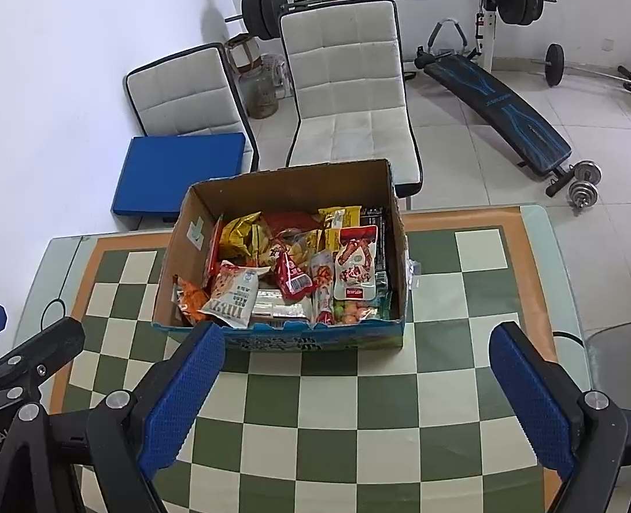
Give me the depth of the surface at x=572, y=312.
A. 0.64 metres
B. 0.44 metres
B
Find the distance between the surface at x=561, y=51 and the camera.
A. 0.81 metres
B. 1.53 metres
B
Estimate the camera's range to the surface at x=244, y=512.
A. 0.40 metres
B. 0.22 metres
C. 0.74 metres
A
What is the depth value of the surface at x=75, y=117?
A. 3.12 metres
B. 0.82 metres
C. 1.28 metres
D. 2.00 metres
B
